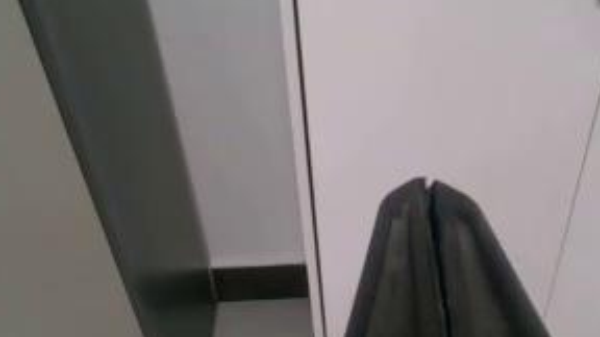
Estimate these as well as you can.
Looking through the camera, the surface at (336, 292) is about 0.801 m away.
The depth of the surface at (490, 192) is 0.716 m.
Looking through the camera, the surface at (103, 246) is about 0.763 m away.
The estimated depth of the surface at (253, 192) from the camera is 1.174 m.
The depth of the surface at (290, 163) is 1.123 m.
